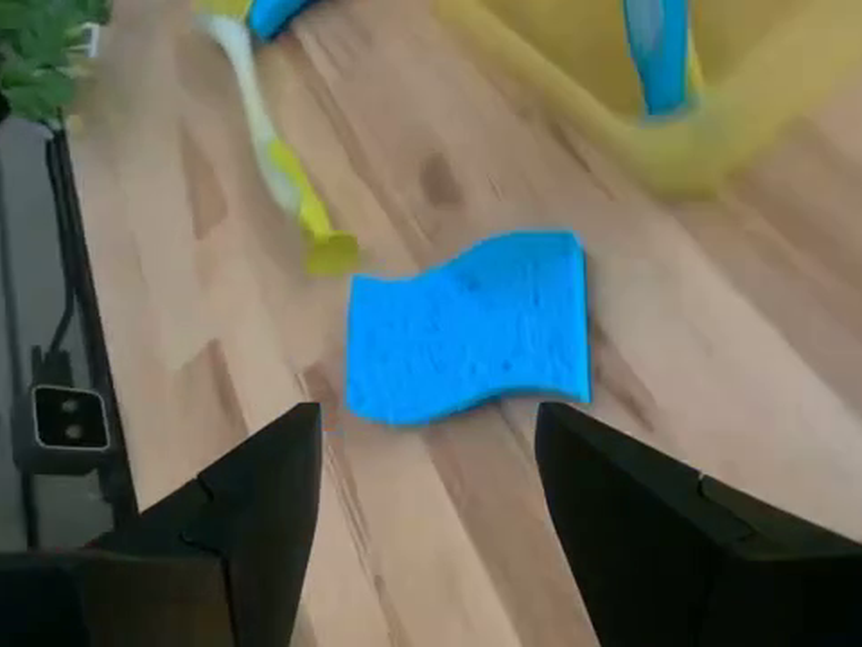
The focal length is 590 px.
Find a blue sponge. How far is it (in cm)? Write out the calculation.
Pixel: (471, 327)
Endpoints: (455, 257), (476, 405)
Apparent span = √((476 − 455)² + (405 − 257)²) = 149 px
Physical span ≈ 6.4 cm
Depth = focal length × physical span ÷ apparent span = 590 × 6.4 ÷ 149 = 25.3 cm
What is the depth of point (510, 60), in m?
0.277
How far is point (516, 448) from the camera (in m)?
0.232
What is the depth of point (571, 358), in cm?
21.4
